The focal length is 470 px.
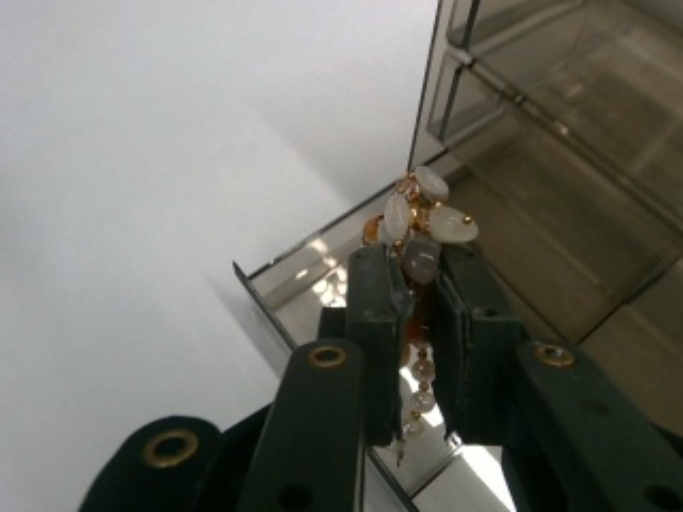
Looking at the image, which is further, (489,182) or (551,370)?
(489,182)

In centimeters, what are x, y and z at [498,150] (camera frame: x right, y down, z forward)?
(4.5, -3.0, 13.0)

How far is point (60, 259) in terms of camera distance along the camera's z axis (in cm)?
17.3

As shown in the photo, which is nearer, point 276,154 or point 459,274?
point 459,274

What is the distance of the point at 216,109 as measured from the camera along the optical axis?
0.686 feet

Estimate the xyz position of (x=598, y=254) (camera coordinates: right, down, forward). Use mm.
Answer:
(68, 0, 118)

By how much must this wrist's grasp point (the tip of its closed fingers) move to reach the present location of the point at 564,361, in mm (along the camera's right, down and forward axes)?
(17, 9, -45)

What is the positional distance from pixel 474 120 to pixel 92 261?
14.1 cm

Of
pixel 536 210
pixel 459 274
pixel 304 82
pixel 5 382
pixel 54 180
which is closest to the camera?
pixel 459 274

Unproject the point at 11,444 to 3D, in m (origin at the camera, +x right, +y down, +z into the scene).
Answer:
(-0.097, 0.056, 0.143)

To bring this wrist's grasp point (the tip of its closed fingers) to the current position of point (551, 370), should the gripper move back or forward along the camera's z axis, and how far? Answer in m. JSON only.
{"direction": "back", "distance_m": 0.046}

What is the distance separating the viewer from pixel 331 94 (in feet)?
0.704

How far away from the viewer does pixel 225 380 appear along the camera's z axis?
151 millimetres

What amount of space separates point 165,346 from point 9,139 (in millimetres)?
121

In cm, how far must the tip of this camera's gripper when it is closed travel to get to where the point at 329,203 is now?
8.1

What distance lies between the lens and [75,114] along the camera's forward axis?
0.683 feet

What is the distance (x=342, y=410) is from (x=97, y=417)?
0.387 ft

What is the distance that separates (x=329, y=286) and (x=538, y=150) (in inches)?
3.17

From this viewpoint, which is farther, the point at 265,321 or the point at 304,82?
the point at 304,82

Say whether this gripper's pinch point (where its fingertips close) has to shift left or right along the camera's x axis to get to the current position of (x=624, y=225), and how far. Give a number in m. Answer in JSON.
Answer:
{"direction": "right", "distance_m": 0.052}

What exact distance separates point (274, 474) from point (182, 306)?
123 mm

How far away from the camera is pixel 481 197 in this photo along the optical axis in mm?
180

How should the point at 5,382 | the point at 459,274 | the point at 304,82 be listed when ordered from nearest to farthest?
1. the point at 459,274
2. the point at 5,382
3. the point at 304,82

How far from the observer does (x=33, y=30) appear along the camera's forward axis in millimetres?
235

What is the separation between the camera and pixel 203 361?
15.4 cm

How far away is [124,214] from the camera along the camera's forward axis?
0.183 metres
